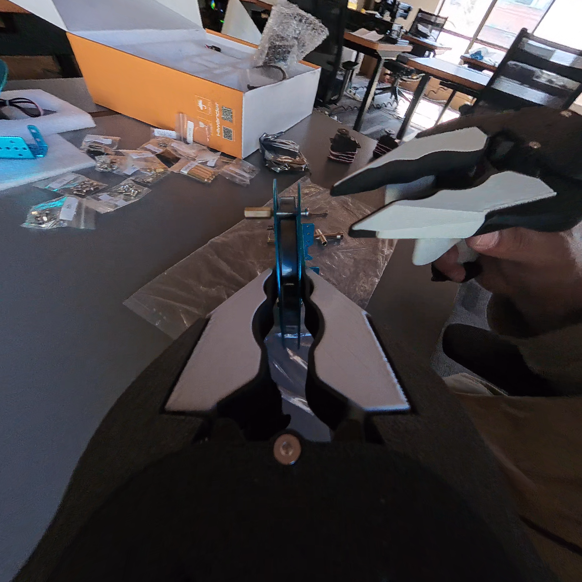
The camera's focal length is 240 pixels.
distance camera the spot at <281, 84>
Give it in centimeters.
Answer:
I'd estimate 40.0 cm.
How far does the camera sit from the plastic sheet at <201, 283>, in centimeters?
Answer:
Looks like 23.2 cm.
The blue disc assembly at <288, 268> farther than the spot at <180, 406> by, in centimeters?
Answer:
My estimate is 6.2 cm.
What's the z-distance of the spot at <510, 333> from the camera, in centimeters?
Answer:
About 23.1 cm from the camera.
